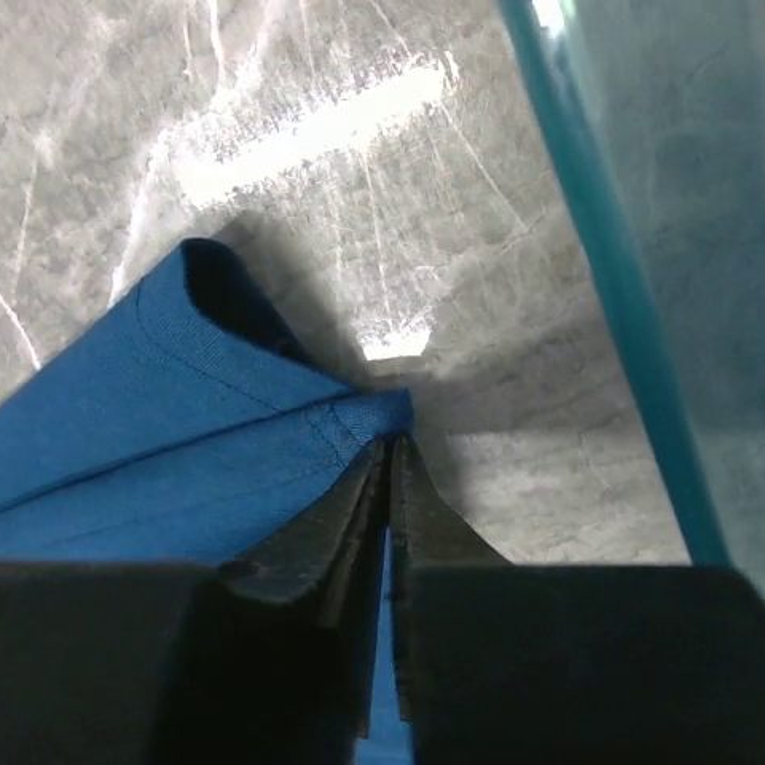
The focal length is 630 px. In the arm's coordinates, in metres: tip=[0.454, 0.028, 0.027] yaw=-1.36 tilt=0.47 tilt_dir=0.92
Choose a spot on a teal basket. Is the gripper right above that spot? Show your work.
Teal basket: at (639, 319)
Where the gripper would land: (402, 437)
Error right in the picture ≈ 0.050 m
Error up in the picture ≈ 0.037 m
Picture right, in the arm's axes = (cos(yaw), sin(yaw)) = (cos(-1.36), sin(-1.36)) = (0.209, -0.978)
Picture up, in the arm's axes = (-sin(yaw), cos(yaw)) = (0.978, 0.209)
Move = error right * picture right + error up * picture up = 0.050 * (0.209, -0.978) + 0.037 * (0.978, 0.209) = (0.047, -0.041) m
New position = tip + move = (0.454, 0.028) + (0.047, -0.041) = (0.501, -0.013) m
Length of the move = sqrt(0.047^2 + (-0.041)^2) = 0.062 m
Lined up (within 0.02 m)? 0.062 >= 0.02, so no
